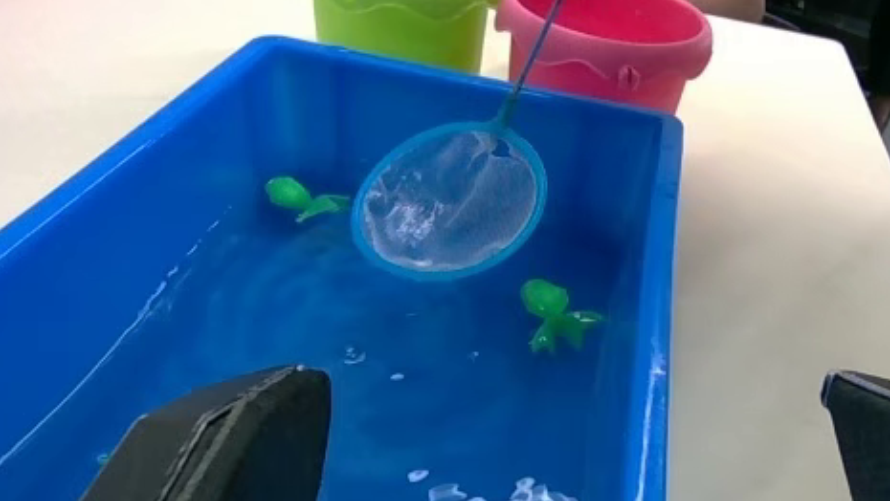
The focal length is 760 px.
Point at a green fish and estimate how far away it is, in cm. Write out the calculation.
Pixel: (544, 299)
Edge pixels: (523, 302), (581, 343)
Span in pixels = √((581 − 523)² + (343 − 302)²) = 71 px
Real span ≈ 3.0 cm
Distance = focal length × real span / span in pixels = 760 × 3.0 / 71 = 32.1 cm
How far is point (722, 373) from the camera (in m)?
0.319
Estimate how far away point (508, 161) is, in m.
0.306
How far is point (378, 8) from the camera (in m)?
0.368
